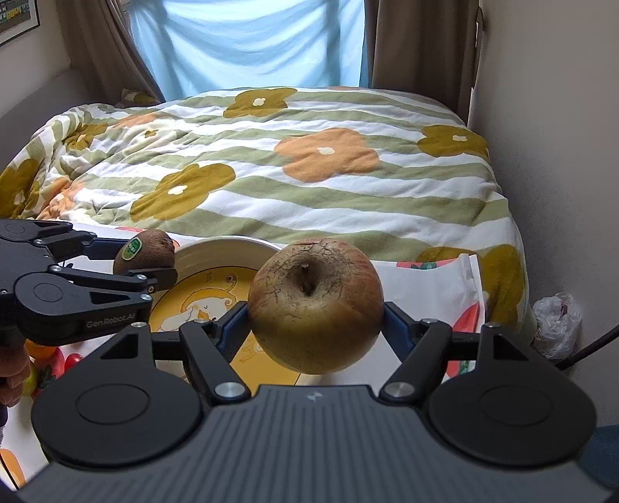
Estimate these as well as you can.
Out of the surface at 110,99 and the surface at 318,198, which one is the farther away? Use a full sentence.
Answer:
Looking at the surface at 110,99 and the surface at 318,198, the one further back is the surface at 110,99.
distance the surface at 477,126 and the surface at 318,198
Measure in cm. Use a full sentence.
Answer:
The surface at 477,126 and the surface at 318,198 sit about 88.8 cm from each other.
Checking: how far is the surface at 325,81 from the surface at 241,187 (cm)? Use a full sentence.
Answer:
The surface at 241,187 lies at a distance from the surface at 325,81 of about 98.8 cm.
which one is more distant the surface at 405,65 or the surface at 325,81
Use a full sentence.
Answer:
Between the surface at 405,65 and the surface at 325,81, the one lying at greater depth is the surface at 325,81.
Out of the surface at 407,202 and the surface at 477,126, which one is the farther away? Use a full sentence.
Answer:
Between the surface at 477,126 and the surface at 407,202, the one that lies farther from the camera is the surface at 477,126.
